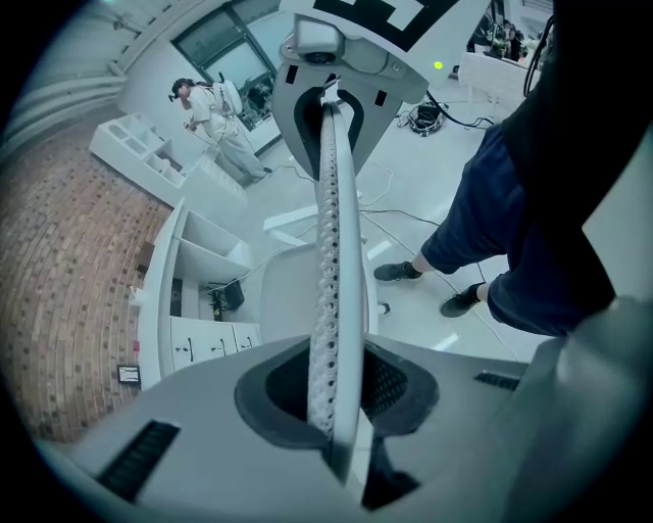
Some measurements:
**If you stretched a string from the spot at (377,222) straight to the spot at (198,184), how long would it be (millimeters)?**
1771 mm

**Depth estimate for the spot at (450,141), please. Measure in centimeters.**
97.3 cm

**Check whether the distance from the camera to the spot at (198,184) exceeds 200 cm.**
no

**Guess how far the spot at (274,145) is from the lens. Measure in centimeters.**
212.2 cm

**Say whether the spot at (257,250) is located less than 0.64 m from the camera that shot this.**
no

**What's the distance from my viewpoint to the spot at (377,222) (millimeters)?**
988 mm

